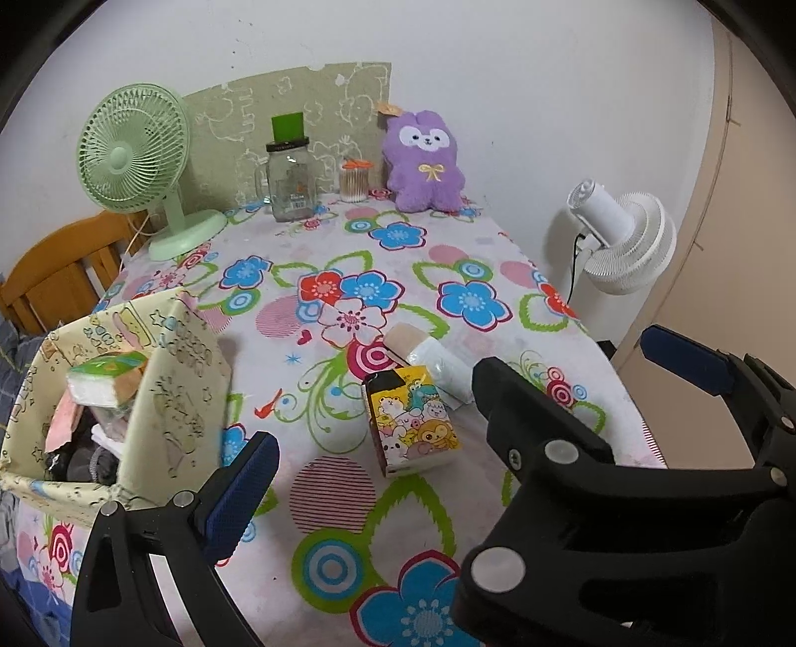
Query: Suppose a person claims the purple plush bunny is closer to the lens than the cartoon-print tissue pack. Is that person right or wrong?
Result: wrong
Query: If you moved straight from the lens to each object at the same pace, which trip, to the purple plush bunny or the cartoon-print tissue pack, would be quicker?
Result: the cartoon-print tissue pack
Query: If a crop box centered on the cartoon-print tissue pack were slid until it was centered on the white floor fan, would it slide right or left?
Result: right
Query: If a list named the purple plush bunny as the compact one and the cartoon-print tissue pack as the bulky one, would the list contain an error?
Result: yes
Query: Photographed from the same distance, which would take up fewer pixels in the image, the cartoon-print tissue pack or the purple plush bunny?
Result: the cartoon-print tissue pack
